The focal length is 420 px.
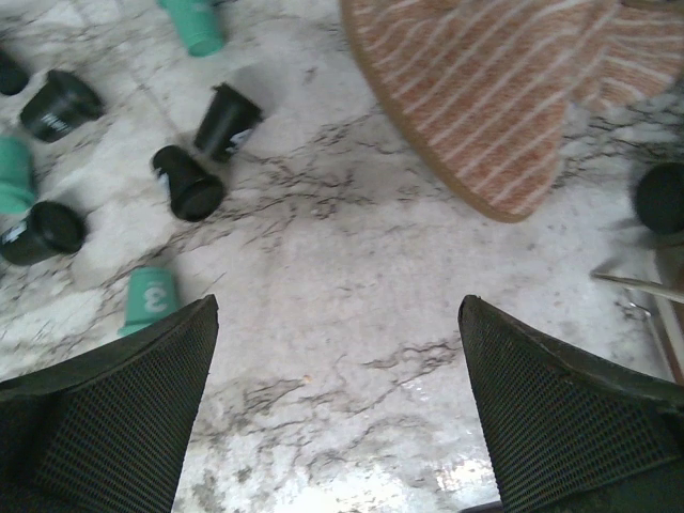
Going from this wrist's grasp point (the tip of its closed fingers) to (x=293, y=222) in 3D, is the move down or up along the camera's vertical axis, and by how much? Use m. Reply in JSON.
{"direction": "up", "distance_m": 0.042}

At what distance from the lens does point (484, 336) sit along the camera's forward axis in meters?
0.122

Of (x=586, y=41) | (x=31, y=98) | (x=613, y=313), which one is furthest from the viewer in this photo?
(x=31, y=98)

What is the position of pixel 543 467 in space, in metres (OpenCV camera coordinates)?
(0.041, 0.043, 0.086)

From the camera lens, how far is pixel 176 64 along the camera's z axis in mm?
287

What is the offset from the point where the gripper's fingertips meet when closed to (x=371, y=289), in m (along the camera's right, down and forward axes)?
(0.023, 0.001, 0.120)

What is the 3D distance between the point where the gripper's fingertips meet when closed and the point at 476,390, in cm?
5.5

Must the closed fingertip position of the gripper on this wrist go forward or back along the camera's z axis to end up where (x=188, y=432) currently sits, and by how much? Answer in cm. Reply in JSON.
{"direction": "back", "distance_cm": 2.8}

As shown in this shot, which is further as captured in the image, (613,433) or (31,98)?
(31,98)

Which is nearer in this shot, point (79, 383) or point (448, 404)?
point (79, 383)

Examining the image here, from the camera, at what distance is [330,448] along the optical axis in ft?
0.860

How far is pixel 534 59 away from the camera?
0.709 ft

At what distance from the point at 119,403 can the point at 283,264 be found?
19.0cm

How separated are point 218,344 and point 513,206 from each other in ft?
0.670

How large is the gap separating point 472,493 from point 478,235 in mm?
160

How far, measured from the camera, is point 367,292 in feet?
0.882

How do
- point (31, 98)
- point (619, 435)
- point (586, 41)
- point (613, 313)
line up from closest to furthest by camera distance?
1. point (619, 435)
2. point (586, 41)
3. point (613, 313)
4. point (31, 98)

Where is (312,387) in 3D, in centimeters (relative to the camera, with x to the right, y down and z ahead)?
(-2.0, 8.1, 26.5)

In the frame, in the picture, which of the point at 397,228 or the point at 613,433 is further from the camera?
the point at 397,228

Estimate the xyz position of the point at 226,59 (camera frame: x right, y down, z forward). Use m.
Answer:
(-0.081, -0.137, 0.285)

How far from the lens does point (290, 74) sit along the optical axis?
0.926ft

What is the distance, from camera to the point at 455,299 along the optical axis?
266 millimetres

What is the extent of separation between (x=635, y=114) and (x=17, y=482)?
340mm

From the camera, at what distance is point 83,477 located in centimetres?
7.3

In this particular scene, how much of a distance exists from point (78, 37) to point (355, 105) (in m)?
0.202

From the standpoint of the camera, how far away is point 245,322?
0.888 ft

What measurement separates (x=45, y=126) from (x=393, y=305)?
250mm
